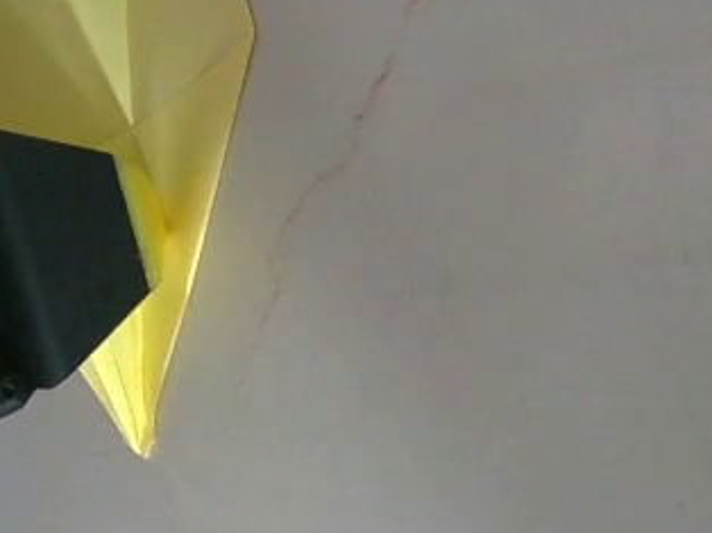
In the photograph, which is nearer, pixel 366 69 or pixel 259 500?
pixel 366 69

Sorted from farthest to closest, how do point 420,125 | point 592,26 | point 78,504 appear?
point 78,504
point 420,125
point 592,26

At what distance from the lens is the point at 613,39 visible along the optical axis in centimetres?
17.7

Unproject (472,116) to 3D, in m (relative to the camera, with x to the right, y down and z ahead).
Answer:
(0.026, -0.033, 0.198)

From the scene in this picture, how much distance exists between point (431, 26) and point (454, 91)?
0.053ft

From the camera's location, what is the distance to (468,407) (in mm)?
206

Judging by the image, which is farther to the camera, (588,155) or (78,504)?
(78,504)

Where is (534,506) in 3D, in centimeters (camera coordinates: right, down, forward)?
(4.0, 5.4, 19.7)

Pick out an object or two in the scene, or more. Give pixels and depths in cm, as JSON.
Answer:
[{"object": "plane", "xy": [91, 5], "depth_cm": 26.1}]

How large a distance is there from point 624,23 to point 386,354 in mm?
93

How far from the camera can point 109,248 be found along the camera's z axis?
219 millimetres

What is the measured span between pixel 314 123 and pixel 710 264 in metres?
0.102

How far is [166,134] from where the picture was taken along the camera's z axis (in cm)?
25.2

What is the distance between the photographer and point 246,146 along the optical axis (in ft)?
0.787

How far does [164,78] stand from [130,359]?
0.083 metres

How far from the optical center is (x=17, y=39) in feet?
0.895

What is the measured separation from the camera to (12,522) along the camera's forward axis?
33.4cm

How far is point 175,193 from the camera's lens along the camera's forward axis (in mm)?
253
